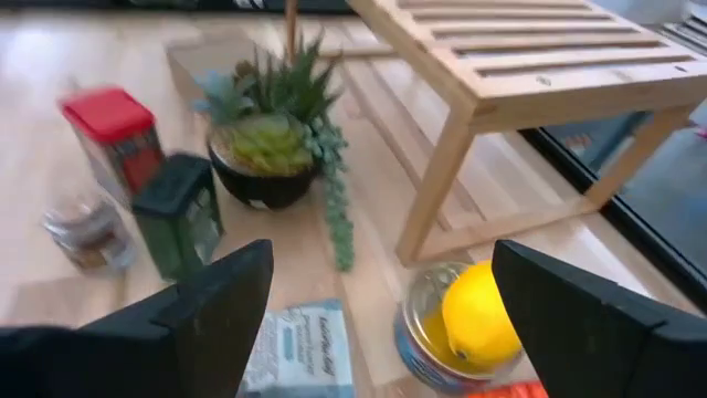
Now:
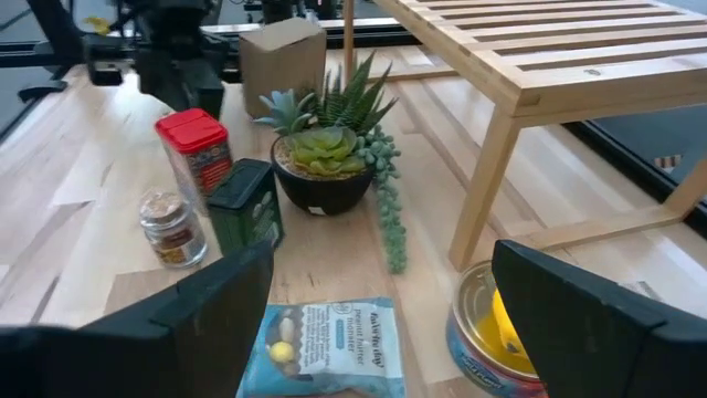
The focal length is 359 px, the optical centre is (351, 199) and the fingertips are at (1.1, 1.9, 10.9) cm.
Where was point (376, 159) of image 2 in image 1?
[323, 151]
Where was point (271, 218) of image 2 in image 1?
[210, 218]
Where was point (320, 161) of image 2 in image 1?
[265, 158]
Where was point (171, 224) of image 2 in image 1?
[89, 230]
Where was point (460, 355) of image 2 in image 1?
[408, 357]
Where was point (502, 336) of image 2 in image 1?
[450, 341]
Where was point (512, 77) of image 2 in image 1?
[470, 85]
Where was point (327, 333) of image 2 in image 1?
[275, 344]
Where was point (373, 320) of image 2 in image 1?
[323, 325]
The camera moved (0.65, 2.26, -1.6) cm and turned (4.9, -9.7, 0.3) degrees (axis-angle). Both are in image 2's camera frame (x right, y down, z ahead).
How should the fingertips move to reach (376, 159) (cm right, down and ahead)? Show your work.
Same point in image 1: (323, 151)
Lens distortion: small
Corrected for the turn = (323, 151) rotated by (-4.9, 9.7, -0.3) degrees = (384, 182)
Shift in y = 182 - 159 = 23 px
Pixels from centre = 182 - 199 = -17 px
Depth = (focal length * move down - pixels from centre * move ahead) / shift = (359 * 2.26 - (-17) * (-1.6)) / 23 = (811.34 - 27.2) / 23 = 784.14 / 23 = 34.1 cm
Right of the camera = (x - centre x) * depth / focal length = (376 - 351) * 34.1 / 359 = 2.4 cm
Down from the camera = (y - centre y) * depth / focal length = (159 - 199) * 34.1 / 359 = -3.8 cm
Offset = (right, down, depth) - fingertips = (2.4, -3.8, 34.1) - (1.1, 1.9, 10.9) = (1.3, -5.7, 23.2) cm
If I closed now, would that point be between the fingertips? no
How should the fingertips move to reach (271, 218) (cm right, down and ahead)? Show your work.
Same point in image 1: (210, 218)
Lens distortion: small
Corrected for the turn = (210, 218) rotated by (-4.9, 9.7, -0.3) degrees = (276, 248)
Shift in y = 248 - 218 = 30 px
Pixels from centre = 248 - 199 = 49 px
Depth = (focal length * move down - pixels from centre * move ahead) / shift = (359 * 2.26 - 49 * (-1.6)) / 30 = (811.34 - (-78.4)) / 30 = 889.74 / 30 = 29.7 cm
Right of the camera = (x - centre x) * depth / focal length = (271 - 351) * 29.7 / 359 = -6.6 cm
Down from the camera = (y - centre y) * depth / focal length = (218 - 199) * 29.7 / 359 = 1.6 cm
Offset = (right, down, depth) - fingertips = (-6.6, 1.6, 29.7) - (1.1, 1.9, 10.9) = (-7.7, -0.3, 18.8) cm
If I closed now, would that point be between the fingertips? no
